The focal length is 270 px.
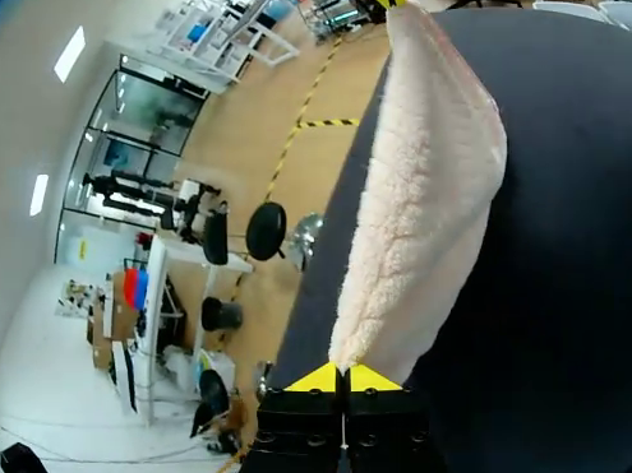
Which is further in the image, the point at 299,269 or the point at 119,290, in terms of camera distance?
the point at 119,290

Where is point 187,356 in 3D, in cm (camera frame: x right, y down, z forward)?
(-120.9, 106.5, 210.6)

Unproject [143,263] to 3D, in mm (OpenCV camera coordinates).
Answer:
(-2488, 328, 3311)

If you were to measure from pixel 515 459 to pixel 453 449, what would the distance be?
94 mm

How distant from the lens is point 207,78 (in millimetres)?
3242

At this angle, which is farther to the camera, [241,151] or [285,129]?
[241,151]

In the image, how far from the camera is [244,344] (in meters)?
1.795

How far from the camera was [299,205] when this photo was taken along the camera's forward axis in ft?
5.665

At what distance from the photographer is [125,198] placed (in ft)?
7.202

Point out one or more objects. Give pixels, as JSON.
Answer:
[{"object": "table", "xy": [595, 199]}, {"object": "towel", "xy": [423, 199]}]

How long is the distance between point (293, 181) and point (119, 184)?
175.8 cm

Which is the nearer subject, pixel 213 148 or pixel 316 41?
pixel 316 41

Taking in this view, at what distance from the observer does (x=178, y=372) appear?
80.17 inches

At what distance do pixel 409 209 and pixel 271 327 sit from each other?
5.434ft

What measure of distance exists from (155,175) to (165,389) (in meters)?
3.521

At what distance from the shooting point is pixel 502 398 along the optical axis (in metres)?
0.229

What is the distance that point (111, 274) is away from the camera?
3817 mm

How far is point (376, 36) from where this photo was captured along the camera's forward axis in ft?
5.378
